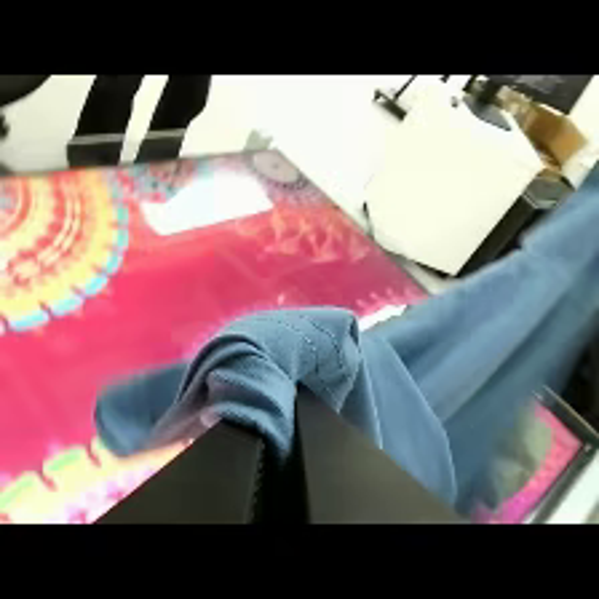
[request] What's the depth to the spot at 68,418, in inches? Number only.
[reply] 30
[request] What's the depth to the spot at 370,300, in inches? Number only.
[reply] 47
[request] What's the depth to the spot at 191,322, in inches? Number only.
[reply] 38
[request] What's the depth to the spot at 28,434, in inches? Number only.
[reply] 29
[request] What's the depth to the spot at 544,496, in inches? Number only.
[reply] 41
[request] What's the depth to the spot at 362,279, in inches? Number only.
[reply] 49
